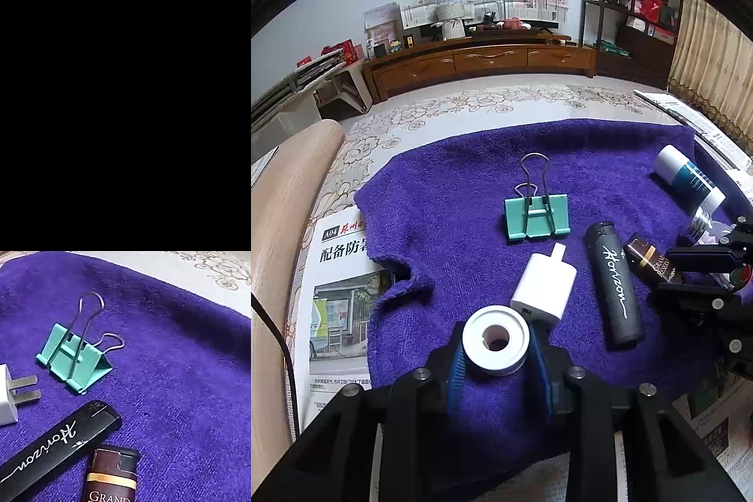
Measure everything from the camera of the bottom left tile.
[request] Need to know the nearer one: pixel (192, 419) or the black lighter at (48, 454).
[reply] the black lighter at (48, 454)
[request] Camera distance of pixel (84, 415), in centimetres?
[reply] 13.8 cm
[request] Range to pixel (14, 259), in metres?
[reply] 0.221 m
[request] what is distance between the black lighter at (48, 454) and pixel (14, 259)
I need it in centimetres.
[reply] 18.3 cm
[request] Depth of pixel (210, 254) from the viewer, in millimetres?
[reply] 342 mm
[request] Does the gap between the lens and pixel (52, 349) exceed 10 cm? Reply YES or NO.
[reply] YES
